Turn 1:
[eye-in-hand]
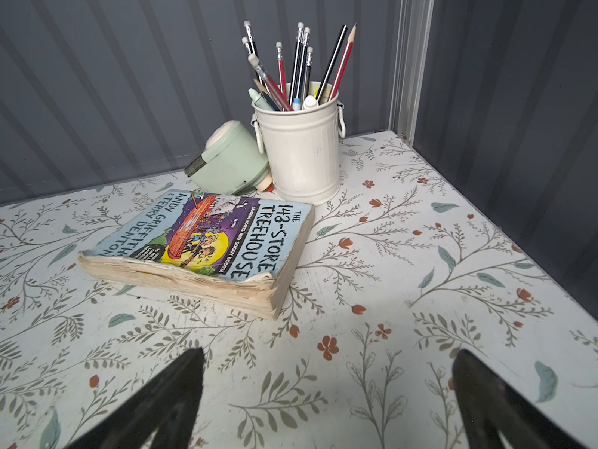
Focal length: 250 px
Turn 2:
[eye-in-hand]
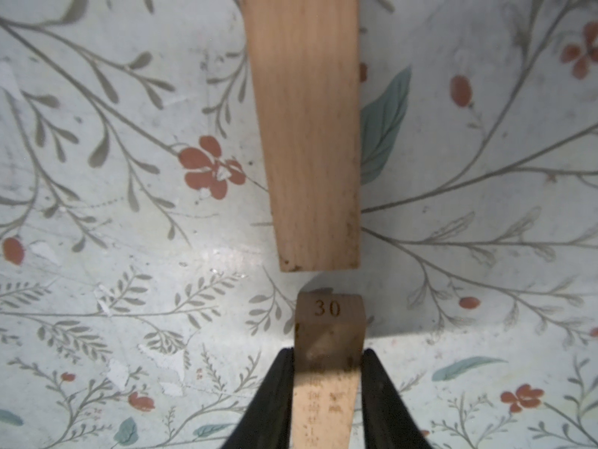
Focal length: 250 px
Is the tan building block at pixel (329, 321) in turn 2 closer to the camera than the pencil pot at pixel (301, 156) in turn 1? Yes.
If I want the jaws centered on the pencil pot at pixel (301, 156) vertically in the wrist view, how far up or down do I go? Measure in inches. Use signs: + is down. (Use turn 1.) -0.8
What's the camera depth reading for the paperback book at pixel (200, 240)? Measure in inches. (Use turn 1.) 9.9
